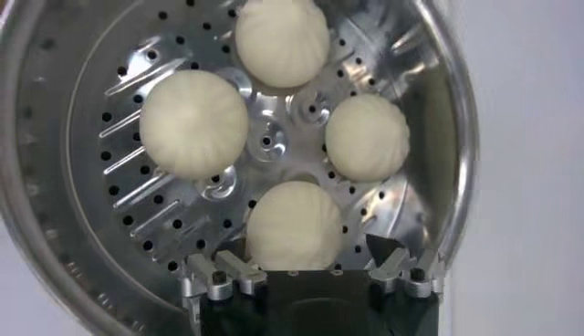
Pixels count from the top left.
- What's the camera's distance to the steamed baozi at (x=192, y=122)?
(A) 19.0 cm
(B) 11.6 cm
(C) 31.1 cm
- (A) 19.0 cm
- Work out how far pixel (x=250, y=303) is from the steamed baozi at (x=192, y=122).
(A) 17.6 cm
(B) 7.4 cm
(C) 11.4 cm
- (C) 11.4 cm
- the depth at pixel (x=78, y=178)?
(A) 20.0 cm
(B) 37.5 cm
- (A) 20.0 cm
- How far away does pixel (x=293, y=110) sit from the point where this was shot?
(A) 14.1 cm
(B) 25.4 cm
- (B) 25.4 cm
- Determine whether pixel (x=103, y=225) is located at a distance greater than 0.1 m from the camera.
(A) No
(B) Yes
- (B) Yes
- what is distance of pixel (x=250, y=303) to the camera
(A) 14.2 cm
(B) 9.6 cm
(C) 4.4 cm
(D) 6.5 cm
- (A) 14.2 cm
